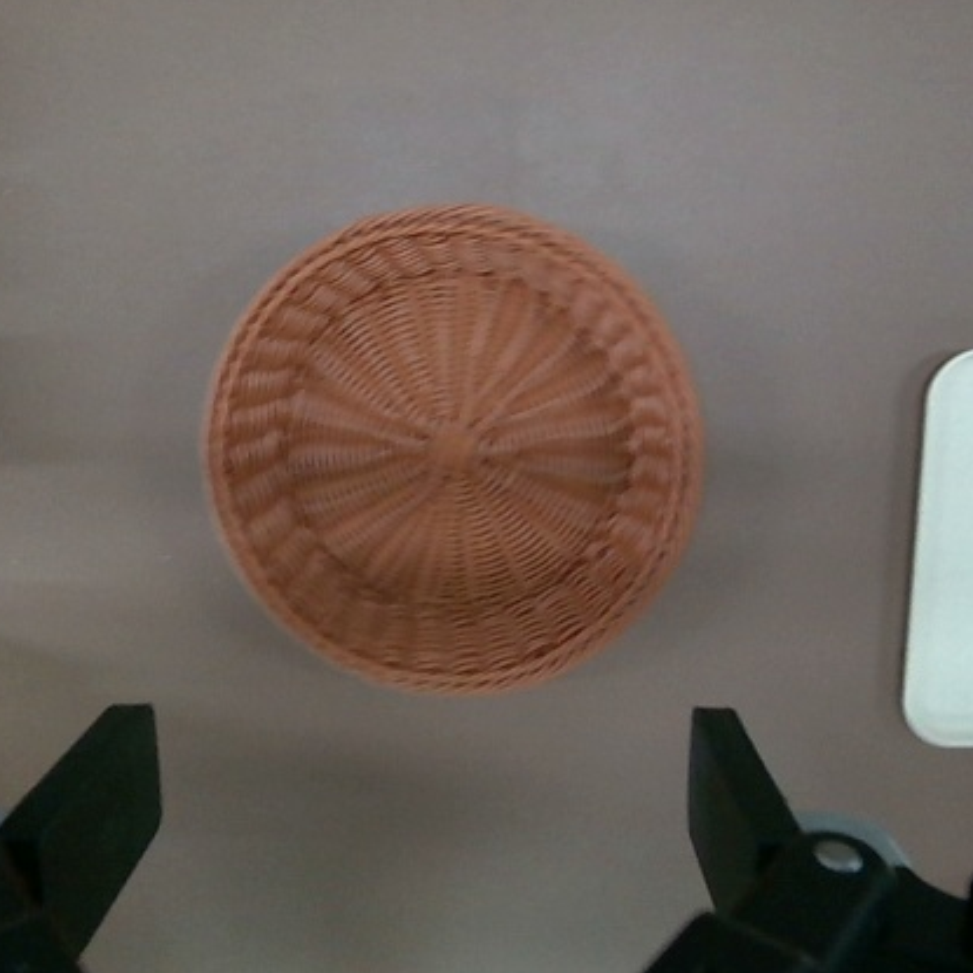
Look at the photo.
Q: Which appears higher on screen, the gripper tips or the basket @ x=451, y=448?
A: the basket @ x=451, y=448
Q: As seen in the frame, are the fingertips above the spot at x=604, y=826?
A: yes
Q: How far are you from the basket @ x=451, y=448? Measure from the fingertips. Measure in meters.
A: 0.417
